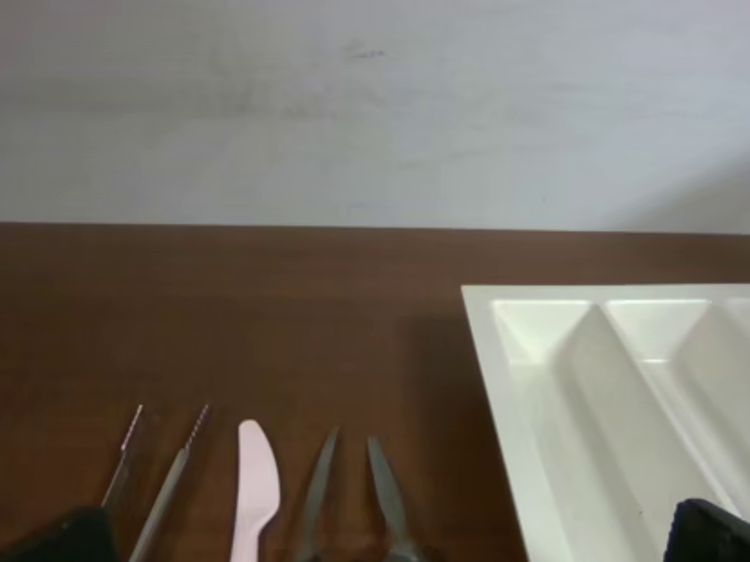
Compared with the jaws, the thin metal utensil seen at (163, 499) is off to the left.
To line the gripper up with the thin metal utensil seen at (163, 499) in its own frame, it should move 0.123m to the left and 0.147m down.
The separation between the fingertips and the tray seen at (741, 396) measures 0.345m.
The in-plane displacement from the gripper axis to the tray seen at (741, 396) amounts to 0.216m to the right and 0.127m down.
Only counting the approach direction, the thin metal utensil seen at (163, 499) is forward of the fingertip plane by 0.167m.
